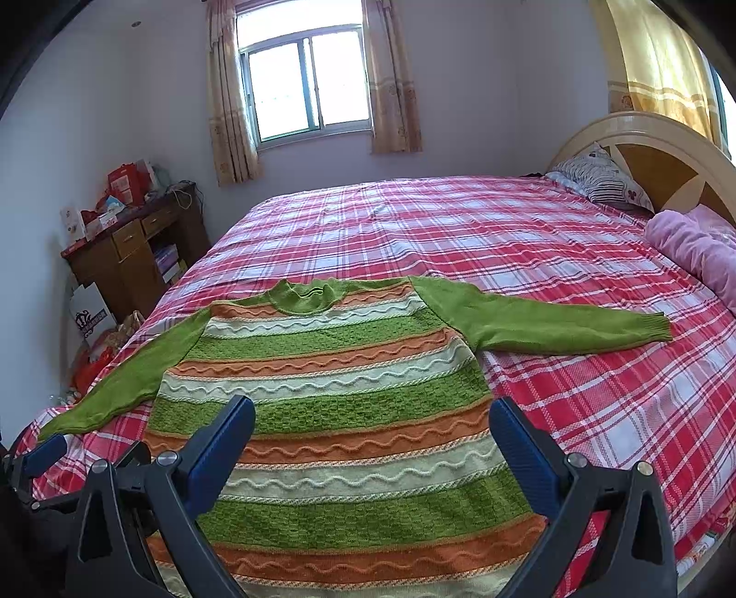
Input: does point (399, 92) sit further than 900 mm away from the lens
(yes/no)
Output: yes
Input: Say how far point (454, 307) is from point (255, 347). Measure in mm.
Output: 290 mm
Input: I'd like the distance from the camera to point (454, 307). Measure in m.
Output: Roughly 0.391 m from the viewpoint.
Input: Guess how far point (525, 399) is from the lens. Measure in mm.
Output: About 261 mm.
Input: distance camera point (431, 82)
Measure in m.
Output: Depth: 1.592 m.
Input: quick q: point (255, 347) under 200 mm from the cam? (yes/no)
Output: no
